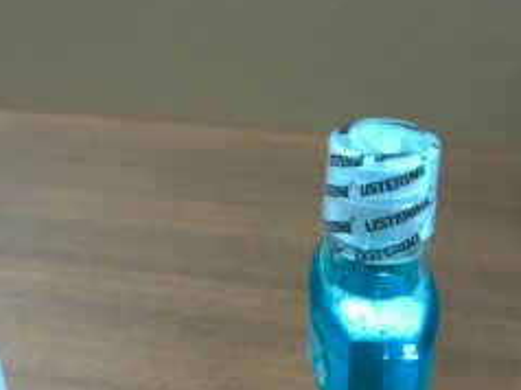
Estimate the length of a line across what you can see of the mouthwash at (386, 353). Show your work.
Actual size ≈ 3.5 cm
Edge pixels: (309, 351), (434, 355)
Size in the image = √((434 − 309)² + (355 − 351)²) = 125 px
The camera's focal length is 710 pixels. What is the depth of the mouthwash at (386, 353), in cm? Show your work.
Depth = focal length × actual size ÷ size in the image = 710 × 3.5 ÷ 125 = 19.9 cm
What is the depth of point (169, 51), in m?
0.60
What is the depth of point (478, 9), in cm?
55.1
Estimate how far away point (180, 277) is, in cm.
43.4
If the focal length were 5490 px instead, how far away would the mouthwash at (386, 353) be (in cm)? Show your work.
Depth = focal length × actual size ÷ size in the image = 5490 × 3.5 ÷ 125 = 153.7 cm
